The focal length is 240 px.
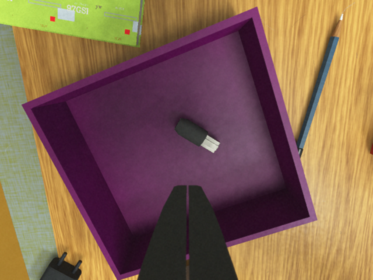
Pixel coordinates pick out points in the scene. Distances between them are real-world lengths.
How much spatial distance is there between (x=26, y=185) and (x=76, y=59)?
0.149 metres

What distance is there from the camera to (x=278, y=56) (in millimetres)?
224

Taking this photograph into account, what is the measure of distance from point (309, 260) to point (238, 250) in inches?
3.25

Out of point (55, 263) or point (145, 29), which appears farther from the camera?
point (55, 263)

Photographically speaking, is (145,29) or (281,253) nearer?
(145,29)

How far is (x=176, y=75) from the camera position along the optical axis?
22.8 centimetres

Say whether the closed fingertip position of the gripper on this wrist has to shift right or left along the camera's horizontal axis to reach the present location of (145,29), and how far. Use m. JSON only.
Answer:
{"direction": "left", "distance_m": 0.037}

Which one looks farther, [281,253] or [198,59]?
[281,253]

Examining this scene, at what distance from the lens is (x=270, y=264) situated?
0.282 meters

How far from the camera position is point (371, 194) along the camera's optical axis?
257mm

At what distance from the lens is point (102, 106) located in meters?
0.237

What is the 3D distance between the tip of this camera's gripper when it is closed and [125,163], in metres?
0.144

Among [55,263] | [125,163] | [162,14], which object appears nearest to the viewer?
[162,14]

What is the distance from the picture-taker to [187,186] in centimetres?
25.6

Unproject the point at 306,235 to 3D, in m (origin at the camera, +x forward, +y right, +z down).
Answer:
(0.271, 0.133, 0.106)

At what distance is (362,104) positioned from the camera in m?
0.233

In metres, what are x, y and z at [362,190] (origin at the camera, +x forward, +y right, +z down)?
(0.256, 0.184, 0.053)

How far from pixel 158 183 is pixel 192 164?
0.135 ft

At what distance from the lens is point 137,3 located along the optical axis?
0.202 m

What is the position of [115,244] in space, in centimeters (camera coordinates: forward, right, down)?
(23.4, -6.8, 9.9)

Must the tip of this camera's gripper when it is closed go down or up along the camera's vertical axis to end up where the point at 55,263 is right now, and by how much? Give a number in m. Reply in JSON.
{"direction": "down", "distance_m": 0.117}

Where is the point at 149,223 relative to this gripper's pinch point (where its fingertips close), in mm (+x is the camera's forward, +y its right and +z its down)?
(147, -41, 68)

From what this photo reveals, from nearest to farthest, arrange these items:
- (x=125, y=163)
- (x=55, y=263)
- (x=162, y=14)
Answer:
1. (x=162, y=14)
2. (x=125, y=163)
3. (x=55, y=263)

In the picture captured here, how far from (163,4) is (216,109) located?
10.4 centimetres

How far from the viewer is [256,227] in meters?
0.215

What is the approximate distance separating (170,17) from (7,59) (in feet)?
0.526

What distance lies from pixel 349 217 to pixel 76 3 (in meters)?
0.338
